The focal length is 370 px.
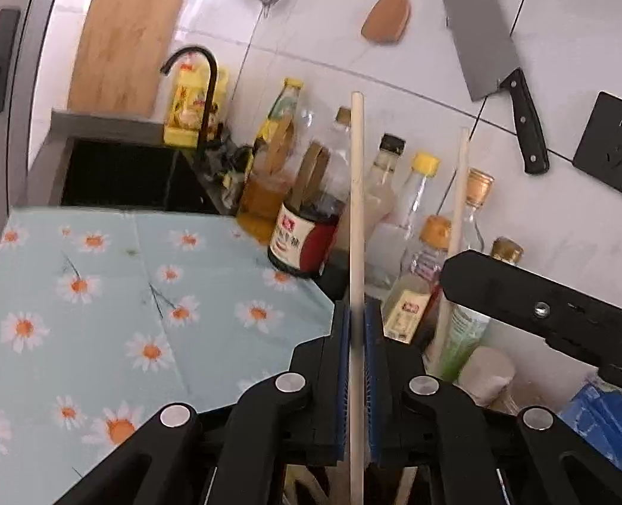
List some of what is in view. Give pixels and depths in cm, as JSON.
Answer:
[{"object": "wooden chopstick", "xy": [357, 193], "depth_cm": 13.5}, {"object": "daisy-print cloth", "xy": [118, 300], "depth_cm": 39.1}, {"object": "cleaver", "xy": [483, 43], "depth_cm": 36.6}]

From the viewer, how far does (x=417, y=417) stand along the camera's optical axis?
74 millimetres

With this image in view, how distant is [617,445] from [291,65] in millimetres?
868

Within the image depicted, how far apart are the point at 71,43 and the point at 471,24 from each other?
92.5 cm

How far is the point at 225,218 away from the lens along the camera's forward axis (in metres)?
0.660

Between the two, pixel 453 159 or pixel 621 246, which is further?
pixel 453 159

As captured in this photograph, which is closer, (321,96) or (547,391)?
(547,391)

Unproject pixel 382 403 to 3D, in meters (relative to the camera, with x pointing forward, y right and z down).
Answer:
(0.077, 0.015, 0.034)

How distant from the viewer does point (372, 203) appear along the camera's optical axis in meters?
0.469

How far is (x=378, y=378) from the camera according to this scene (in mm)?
85

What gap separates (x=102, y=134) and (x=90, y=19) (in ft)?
1.016

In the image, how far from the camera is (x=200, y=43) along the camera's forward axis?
87.1 centimetres

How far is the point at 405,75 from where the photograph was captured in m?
0.489

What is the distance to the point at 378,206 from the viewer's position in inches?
18.28

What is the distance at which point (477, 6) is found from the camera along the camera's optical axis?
361 mm

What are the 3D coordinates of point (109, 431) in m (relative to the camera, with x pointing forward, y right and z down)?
(0.251, -0.175, 0.153)

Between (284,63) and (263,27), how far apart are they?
218mm
